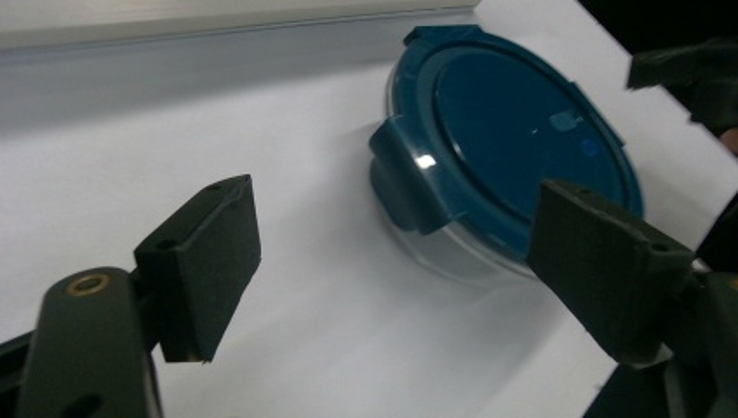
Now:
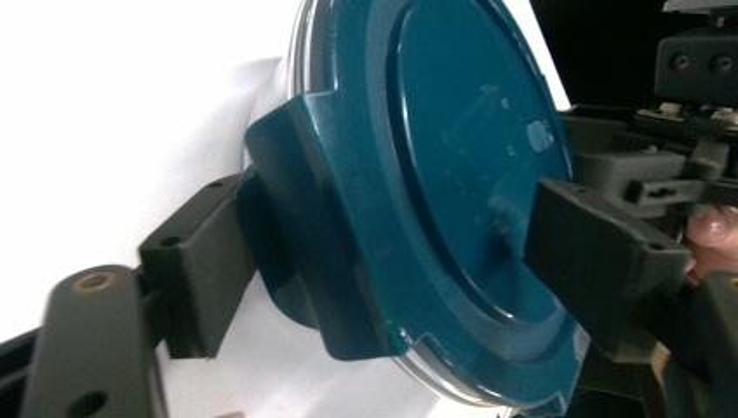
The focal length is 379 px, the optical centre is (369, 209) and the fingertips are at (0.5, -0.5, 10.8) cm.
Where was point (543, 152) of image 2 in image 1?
[571, 130]
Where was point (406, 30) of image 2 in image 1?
[438, 84]
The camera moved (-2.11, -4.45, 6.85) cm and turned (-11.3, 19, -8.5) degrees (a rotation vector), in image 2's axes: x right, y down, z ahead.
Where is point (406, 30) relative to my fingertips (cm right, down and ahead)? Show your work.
Match in image 1: (438, 84)
Lens distortion: small
With the camera's turn undone = (438, 84) rotated by (11.3, -19, 8.5) degrees = (337, 0)
Disparity in x = 337 − 406 = -69 px
Pixels from centre = 337 − 369 = -32 px
Depth = (focal length × move right − pixels from centre × move ahead) / disparity = (379 × (-2.11) − (-32) × 6.85) / (-69) = (-799.69 − (-219.2)) / (-69) = -580.49 / (-69) = 8.4 cm
Right of the camera = (x − centre x) × depth / focal length = (406 − 369) × 8.4 / 379 = 0.8 cm
Down from the camera = (y − centre y) × depth / focal length = (30 − 209) × 8.4 / 379 = -4.0 cm
From the fingertips = (right, down, depth) − fingertips = (0.8, -4.0, 8.4) − (0.5, -0.5, 10.8) = (0.3, -3.5, -2.4) cm
Is that point where the fingertips would close? no
